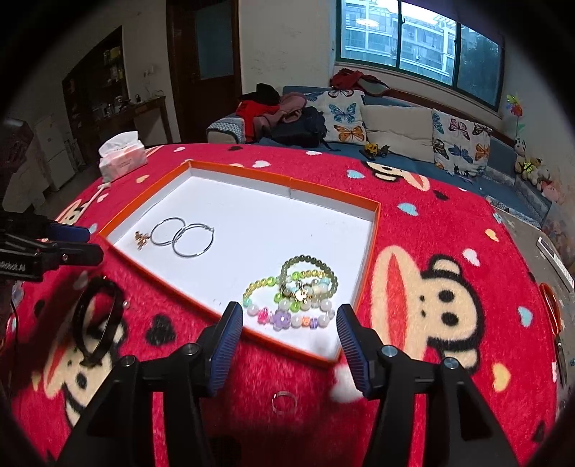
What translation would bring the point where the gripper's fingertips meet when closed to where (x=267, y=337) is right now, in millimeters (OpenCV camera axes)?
(-15, 21, 6)

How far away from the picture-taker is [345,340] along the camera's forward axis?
0.317 feet

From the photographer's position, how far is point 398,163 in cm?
119.8

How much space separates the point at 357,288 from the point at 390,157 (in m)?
1.38

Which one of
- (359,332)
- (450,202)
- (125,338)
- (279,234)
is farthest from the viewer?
(450,202)

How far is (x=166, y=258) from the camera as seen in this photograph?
21.6 cm

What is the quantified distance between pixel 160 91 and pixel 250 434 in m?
2.87

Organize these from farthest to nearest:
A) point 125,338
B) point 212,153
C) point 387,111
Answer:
point 387,111 → point 212,153 → point 125,338

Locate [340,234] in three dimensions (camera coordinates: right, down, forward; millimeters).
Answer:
(58, -16, 242)

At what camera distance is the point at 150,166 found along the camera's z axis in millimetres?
407

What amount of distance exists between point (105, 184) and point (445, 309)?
0.63 metres

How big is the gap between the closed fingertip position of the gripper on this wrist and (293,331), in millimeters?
47

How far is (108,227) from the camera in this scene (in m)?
0.21

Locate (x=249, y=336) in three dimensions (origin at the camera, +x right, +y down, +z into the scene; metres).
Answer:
(-0.029, 0.067, 0.156)

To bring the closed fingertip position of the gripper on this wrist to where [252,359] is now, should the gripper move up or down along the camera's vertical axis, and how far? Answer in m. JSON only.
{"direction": "down", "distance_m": 0.048}

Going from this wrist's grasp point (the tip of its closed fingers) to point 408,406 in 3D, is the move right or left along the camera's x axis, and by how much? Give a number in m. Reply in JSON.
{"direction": "right", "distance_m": 0.034}

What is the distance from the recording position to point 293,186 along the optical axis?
27.4 cm

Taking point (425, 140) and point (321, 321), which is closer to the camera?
point (321, 321)

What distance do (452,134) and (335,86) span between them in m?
1.00

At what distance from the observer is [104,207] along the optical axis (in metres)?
0.30

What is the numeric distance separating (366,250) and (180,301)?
0.635 feet

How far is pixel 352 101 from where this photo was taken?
1.32 meters

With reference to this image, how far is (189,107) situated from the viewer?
6.431 ft

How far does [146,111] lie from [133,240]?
2.40 metres

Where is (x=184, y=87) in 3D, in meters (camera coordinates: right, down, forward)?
(-1.141, -1.775, 1.747)

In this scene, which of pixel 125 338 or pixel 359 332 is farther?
pixel 125 338
